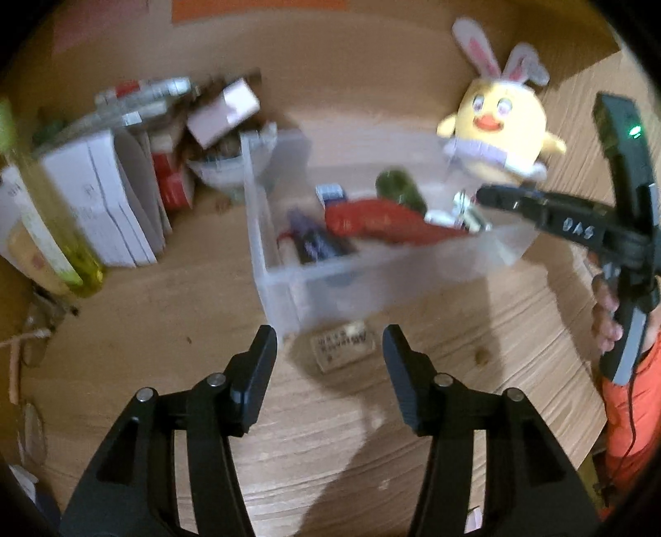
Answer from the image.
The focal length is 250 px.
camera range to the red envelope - 17.4 cm
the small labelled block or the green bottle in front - The small labelled block
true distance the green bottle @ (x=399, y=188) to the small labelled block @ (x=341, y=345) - 15.0 cm
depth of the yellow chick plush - 24.7 cm
